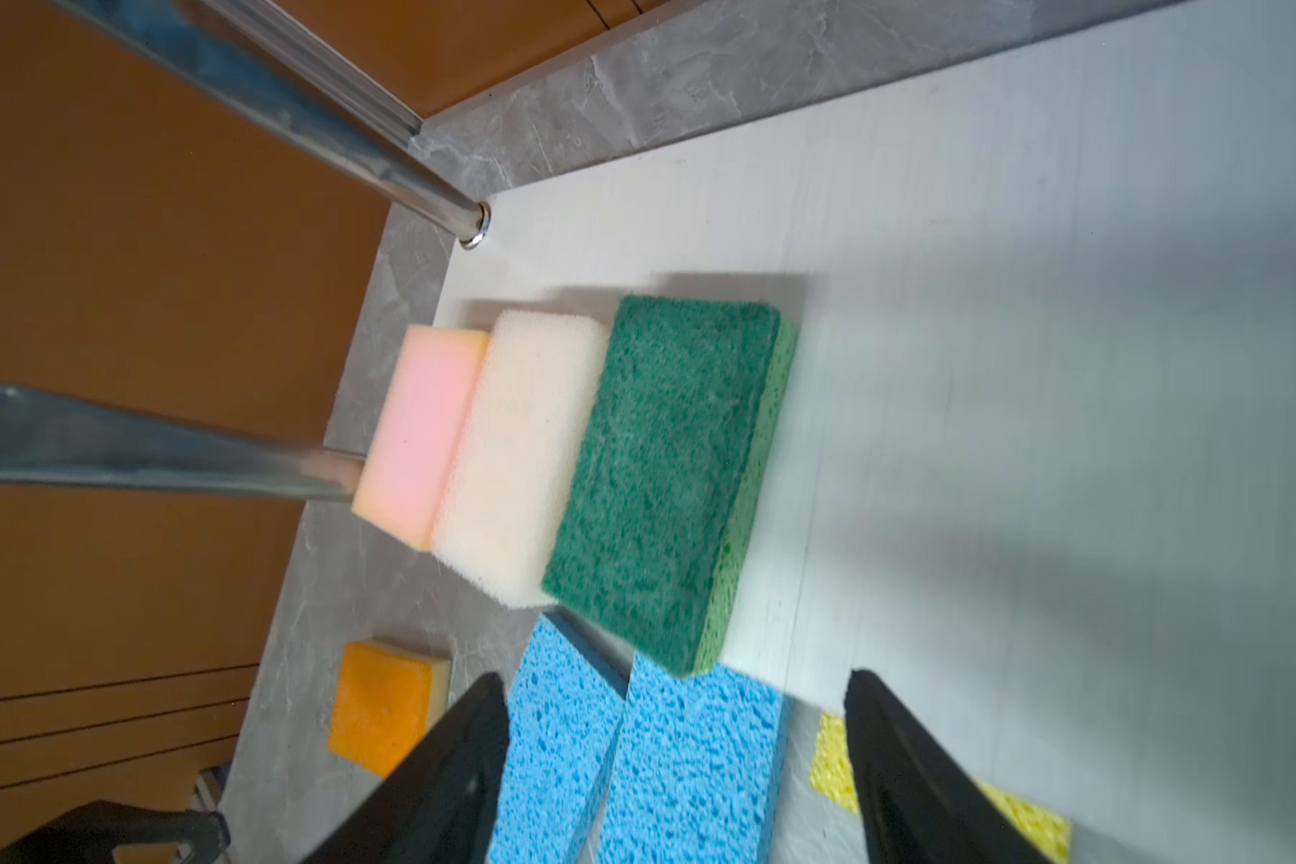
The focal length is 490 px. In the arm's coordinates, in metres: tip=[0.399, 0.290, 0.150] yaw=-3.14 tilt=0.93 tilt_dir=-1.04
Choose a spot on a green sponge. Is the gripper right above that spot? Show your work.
Green sponge: at (650, 550)
Going straight down, the gripper lands at: (797, 650)
Gap right in the picture: about -0.043 m
Gap up in the picture: about 0.029 m
Picture right, in the arm's axes = (cos(yaw), sin(yaw)) = (cos(-3.14), sin(-3.14)) = (-1.000, -0.002)
Picture up, in the arm's axes = (-sin(yaw), cos(yaw)) = (0.002, -1.000)
Move = gap right * picture right + gap up * picture up = -0.043 * (-1.000, -0.002) + 0.029 * (0.002, -1.000) = (0.043, -0.029) m
New position = tip + move = (0.399, 0.290) + (0.043, -0.029) = (0.442, 0.261) m
Distance to move = sqrt(0.043^2 + (-0.029)^2) = 0.052 m
Lined up (within 0.02 m)? 0.052 >= 0.02, so no
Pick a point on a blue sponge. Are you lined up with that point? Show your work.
Blue sponge: at (703, 739)
Going straight down, the gripper lands at: (797, 650)
Gap right in the picture: about -0.065 m
Gap up in the picture: about -0.042 m
Picture right, in the arm's axes = (cos(yaw), sin(yaw)) = (cos(-3.14), sin(-3.14)) = (-1.000, -0.002)
Picture up, in the arm's axes = (-sin(yaw), cos(yaw)) = (0.002, -1.000)
Move = gap right * picture right + gap up * picture up = -0.065 * (-1.000, -0.002) + (-0.042) * (0.002, -1.000) = (0.065, 0.042) m
New position = tip + move = (0.399, 0.290) + (0.065, 0.042) = (0.464, 0.332) m
Distance to move = sqrt(0.065^2 + 0.042^2) = 0.077 m
Lined up (within 0.02 m)? 0.077 >= 0.02, so no
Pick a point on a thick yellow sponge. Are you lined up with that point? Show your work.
Thick yellow sponge: at (391, 685)
Going straight down, the gripper lands at: (797, 650)
Gap right in the picture: about -0.311 m
Gap up in the picture: about -0.045 m
Picture right, in the arm's axes = (cos(yaw), sin(yaw)) = (cos(-3.14), sin(-3.14)) = (-1.000, -0.002)
Picture up, in the arm's axes = (-sin(yaw), cos(yaw)) = (0.002, -1.000)
Move = gap right * picture right + gap up * picture up = -0.311 * (-1.000, -0.002) + (-0.045) * (0.002, -1.000) = (0.311, 0.046) m
New position = tip + move = (0.399, 0.290) + (0.311, 0.046) = (0.710, 0.336) m
Distance to move = sqrt(0.311^2 + 0.046^2) = 0.314 m
Lined up (within 0.02 m)? 0.314 >= 0.02, so no
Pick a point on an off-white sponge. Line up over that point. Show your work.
Off-white sponge: at (506, 496)
Going straight down, the gripper lands at: (797, 650)
Gap right in the picture: about -0.112 m
Gap up in the picture: about 0.052 m
Picture right, in the arm's axes = (cos(yaw), sin(yaw)) = (cos(-3.14), sin(-3.14)) = (-1.000, -0.002)
Picture up, in the arm's axes = (-sin(yaw), cos(yaw)) = (0.002, -1.000)
Move = gap right * picture right + gap up * picture up = -0.112 * (-1.000, -0.002) + 0.052 * (0.002, -1.000) = (0.112, -0.052) m
New position = tip + move = (0.399, 0.290) + (0.112, -0.052) = (0.511, 0.238) m
Distance to move = sqrt(0.112^2 + (-0.052)^2) = 0.123 m
Lined up already (within 0.02 m)? 0.123 >= 0.02, so no
